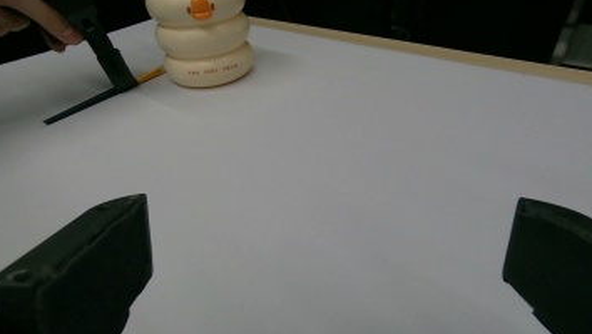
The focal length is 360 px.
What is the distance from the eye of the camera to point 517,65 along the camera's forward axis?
0.364 meters

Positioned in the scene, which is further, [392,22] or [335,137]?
[392,22]

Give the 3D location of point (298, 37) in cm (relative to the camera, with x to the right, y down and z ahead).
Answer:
(0.3, -17.5, 49.6)

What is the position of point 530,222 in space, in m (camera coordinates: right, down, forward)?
(0.052, 0.012, 0.080)

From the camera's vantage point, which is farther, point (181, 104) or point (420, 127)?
point (181, 104)

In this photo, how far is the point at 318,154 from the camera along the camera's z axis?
0.281 metres

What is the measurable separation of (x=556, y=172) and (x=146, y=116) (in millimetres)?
346

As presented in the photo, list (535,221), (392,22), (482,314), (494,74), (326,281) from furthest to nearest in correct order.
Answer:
(392,22), (494,74), (326,281), (482,314), (535,221)

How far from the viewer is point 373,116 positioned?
31.7 cm

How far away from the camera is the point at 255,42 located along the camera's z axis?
49.8 cm

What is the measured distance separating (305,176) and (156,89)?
0.241m

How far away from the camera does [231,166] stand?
0.922 ft

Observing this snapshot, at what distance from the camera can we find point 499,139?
273 mm

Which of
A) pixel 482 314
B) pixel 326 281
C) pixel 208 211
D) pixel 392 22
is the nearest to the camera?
pixel 482 314

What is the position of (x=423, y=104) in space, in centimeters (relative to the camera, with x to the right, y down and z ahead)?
(11.3, -5.5, 32.5)

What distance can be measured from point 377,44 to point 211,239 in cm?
33.7

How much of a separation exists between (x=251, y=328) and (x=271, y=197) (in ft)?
0.306

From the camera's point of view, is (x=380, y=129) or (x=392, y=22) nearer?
(x=380, y=129)

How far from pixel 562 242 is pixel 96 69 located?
542 millimetres

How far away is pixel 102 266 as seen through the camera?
69 mm

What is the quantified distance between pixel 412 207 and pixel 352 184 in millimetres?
44

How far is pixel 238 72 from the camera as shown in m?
0.400

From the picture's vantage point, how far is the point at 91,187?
0.275 meters
